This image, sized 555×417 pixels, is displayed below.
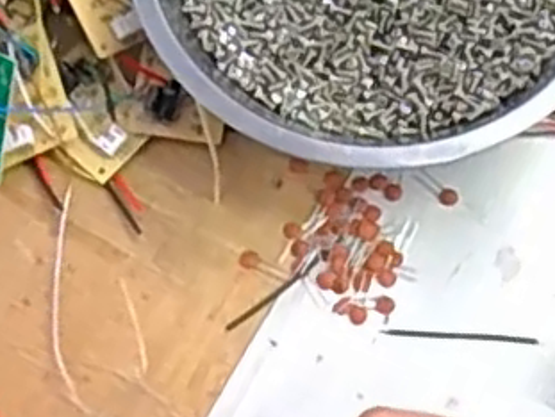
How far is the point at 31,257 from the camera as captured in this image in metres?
0.32

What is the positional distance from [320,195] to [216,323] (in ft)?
0.17

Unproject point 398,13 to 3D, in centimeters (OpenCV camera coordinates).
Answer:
(3.7, -6.0, 30.6)

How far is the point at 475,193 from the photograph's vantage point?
1.035ft

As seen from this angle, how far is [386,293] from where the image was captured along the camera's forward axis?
1.011 feet

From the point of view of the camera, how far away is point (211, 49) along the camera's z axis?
0.976 feet

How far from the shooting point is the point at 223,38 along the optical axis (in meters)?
0.30

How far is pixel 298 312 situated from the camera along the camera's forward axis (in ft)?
1.01

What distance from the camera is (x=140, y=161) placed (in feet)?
1.06

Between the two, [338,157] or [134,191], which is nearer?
[338,157]

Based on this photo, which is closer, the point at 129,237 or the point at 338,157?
the point at 338,157

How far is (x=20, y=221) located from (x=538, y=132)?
16.4 cm

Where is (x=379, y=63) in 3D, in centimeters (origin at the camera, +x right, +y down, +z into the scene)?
(3.1, -4.4, 30.3)

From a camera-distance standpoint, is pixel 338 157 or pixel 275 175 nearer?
pixel 338 157

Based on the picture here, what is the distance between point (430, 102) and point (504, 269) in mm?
57

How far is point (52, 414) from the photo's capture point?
1.009 feet

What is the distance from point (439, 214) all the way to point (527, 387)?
0.06 meters

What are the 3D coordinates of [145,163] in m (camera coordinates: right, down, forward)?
(-0.042, -0.015, 0.323)

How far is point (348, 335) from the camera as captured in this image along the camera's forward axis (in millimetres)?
307

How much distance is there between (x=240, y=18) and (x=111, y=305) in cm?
9.5
